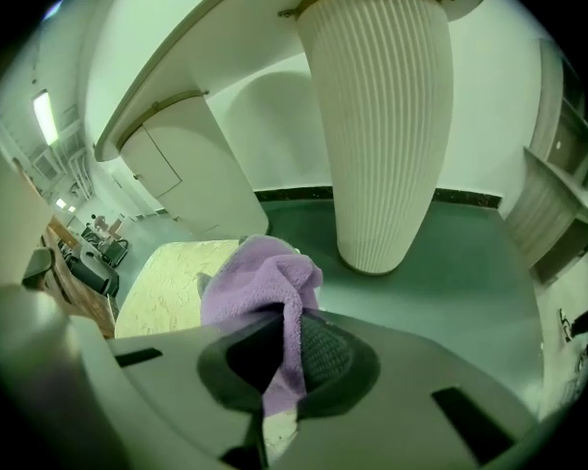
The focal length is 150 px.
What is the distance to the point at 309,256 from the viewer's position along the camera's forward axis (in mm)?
665

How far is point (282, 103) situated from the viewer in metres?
0.531

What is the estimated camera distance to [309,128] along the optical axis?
0.598m

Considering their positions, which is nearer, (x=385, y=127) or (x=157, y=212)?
(x=385, y=127)

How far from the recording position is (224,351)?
48mm

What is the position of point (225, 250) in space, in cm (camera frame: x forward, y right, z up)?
(18.4, -9.3, -2.1)

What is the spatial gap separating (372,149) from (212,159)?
1.634 ft

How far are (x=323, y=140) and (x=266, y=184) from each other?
0.471 metres

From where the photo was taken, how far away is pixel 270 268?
10.8 centimetres

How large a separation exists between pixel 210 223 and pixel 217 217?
1.63 inches

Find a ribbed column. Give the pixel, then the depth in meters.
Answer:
(379, 138), 0.193 meters

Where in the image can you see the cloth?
(259, 283)

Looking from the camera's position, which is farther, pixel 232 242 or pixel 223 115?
pixel 223 115

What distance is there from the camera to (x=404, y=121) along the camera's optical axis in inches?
6.05

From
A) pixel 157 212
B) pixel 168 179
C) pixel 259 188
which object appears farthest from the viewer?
pixel 157 212

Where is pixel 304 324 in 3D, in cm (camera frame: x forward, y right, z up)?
(9.0, 0.8, -6.2)

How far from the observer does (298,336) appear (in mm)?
92

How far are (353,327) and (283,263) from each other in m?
0.066

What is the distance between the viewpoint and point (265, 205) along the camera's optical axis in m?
1.010
